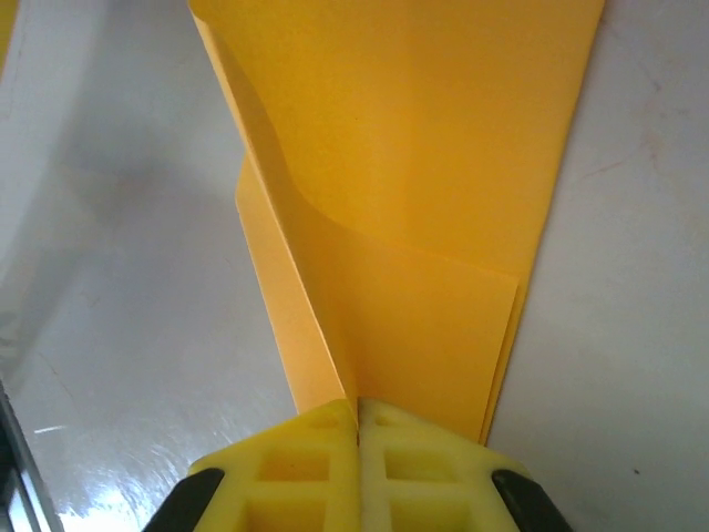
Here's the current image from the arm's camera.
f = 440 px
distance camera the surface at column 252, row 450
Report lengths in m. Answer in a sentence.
The depth at the surface at column 252, row 450 is 0.069m.
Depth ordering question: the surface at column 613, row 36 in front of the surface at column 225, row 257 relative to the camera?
Yes
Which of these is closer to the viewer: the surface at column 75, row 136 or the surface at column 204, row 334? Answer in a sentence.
Of the surface at column 75, row 136 and the surface at column 204, row 334, the shallower in depth is the surface at column 204, row 334.
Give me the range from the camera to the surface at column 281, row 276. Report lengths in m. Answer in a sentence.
From the lens, the surface at column 281, row 276 is about 0.129m away.
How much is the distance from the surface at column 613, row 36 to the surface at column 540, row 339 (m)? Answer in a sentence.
distance from the surface at column 613, row 36 to the surface at column 540, row 339 is roughly 0.058m
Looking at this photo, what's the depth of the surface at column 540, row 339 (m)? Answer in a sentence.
Seen from the camera, the surface at column 540, row 339 lies at a depth of 0.083m.
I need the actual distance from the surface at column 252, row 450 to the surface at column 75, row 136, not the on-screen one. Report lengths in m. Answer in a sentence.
The distance separating the surface at column 252, row 450 and the surface at column 75, row 136 is roughly 0.235m.
